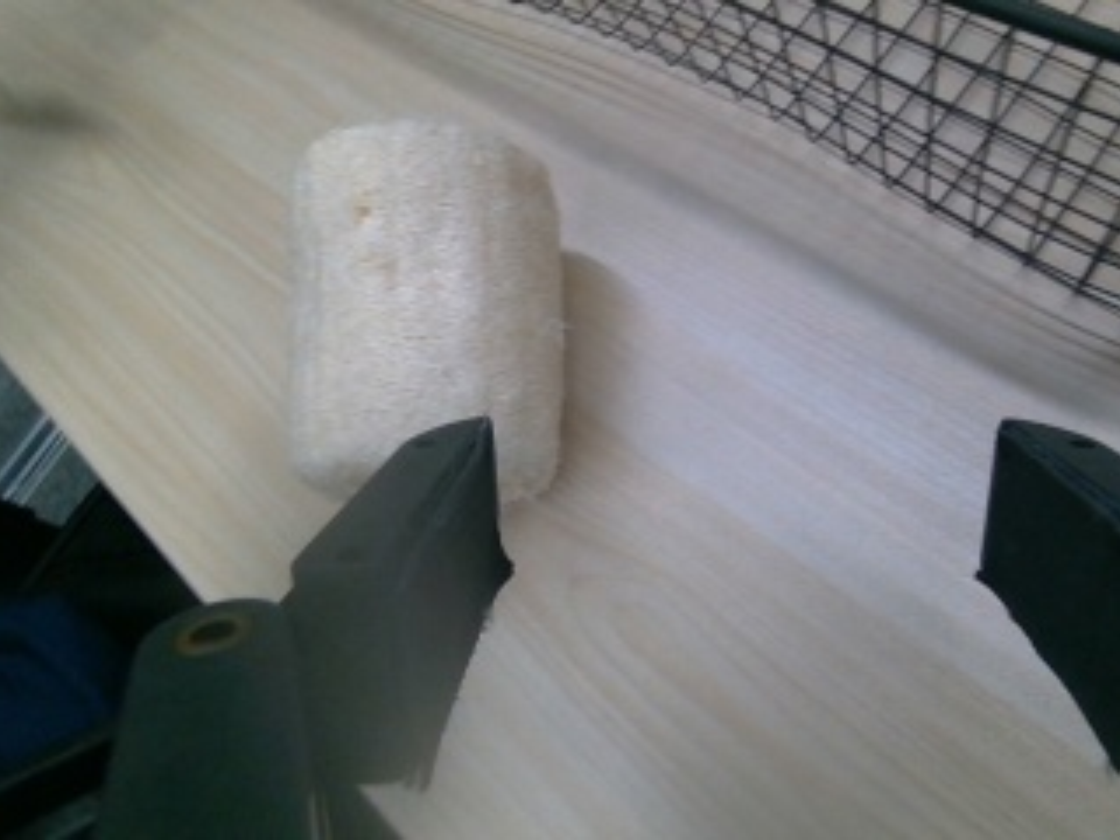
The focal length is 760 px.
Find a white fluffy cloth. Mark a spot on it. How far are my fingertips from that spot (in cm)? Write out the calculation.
Where the fingertips would meet: at (734, 463), depth ≈ 11.2 cm
White fluffy cloth: at (425, 208), depth ≈ 16.4 cm
Ahead = object depth - fingertip depth = 16.4 - 11.2 = 5.2 cm
Right of the fingertips ≈ -6.3 cm
Down from the fingertips ≈ -5.2 cm
Straight-line distance = sqrt(ahead^2 + right^2 + down^2) = sqrt(5.2^2 + (-6.3)^2 + (-5.2)^2) = 9.7 cm
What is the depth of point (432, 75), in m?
0.257
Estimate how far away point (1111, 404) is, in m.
0.165
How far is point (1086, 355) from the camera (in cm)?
16.9
